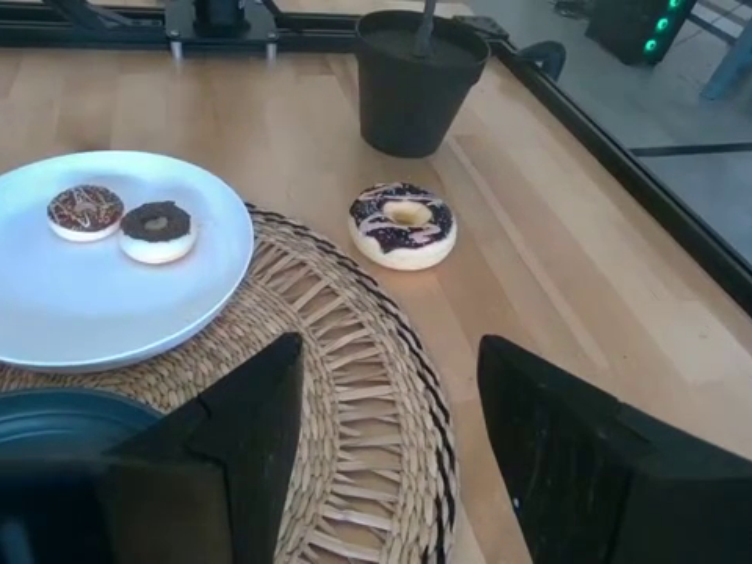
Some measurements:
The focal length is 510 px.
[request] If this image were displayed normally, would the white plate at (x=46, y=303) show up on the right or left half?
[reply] left
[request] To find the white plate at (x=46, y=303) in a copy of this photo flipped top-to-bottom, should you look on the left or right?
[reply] left
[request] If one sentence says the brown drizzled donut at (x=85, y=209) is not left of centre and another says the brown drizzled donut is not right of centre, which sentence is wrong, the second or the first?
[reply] the first
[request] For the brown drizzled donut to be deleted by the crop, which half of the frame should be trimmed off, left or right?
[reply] left
